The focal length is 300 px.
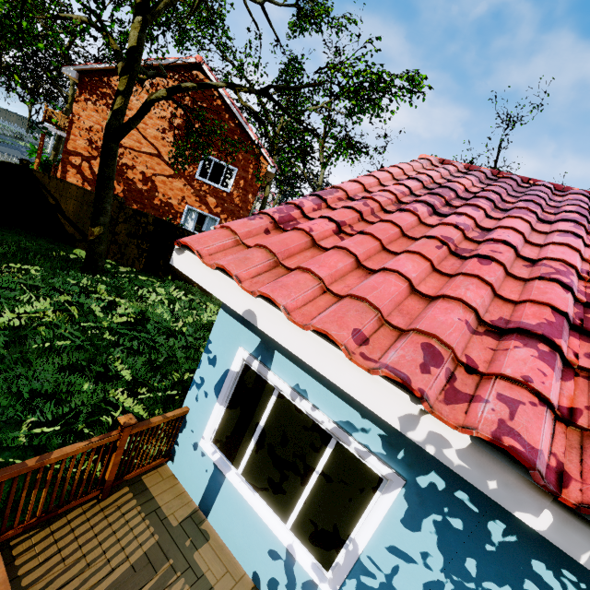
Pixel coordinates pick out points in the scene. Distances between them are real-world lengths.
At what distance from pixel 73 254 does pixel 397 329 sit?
518 inches

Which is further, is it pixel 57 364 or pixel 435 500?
pixel 57 364

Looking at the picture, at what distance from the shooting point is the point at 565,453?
1550mm

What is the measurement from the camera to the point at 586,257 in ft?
10.7

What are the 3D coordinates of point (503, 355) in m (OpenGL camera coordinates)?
(1.40, -0.40, -1.97)

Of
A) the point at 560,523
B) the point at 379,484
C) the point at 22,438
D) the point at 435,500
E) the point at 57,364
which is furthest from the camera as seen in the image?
the point at 57,364

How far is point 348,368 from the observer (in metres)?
1.99

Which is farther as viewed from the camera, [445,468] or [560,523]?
[445,468]

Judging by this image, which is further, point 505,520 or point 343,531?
point 343,531

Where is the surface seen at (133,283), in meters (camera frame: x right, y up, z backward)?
(-6.18, 0.44, -11.27)

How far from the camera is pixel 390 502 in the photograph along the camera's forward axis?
7.84 ft

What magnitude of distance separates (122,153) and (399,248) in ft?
58.7

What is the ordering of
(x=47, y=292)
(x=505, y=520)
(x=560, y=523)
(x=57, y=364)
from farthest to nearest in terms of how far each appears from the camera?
(x=47, y=292) → (x=57, y=364) → (x=505, y=520) → (x=560, y=523)

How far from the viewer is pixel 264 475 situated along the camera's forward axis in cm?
314

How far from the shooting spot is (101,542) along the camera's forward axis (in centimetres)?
293

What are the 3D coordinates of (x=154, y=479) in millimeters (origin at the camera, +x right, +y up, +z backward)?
(-1772, -2330, -3719)

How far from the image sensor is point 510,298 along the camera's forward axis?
2572 millimetres

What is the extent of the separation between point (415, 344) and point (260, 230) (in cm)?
202

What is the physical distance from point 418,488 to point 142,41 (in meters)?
12.2

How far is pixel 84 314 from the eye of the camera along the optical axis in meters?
7.92

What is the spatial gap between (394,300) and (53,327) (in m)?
7.68

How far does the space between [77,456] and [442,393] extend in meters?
5.08

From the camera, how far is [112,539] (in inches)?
117
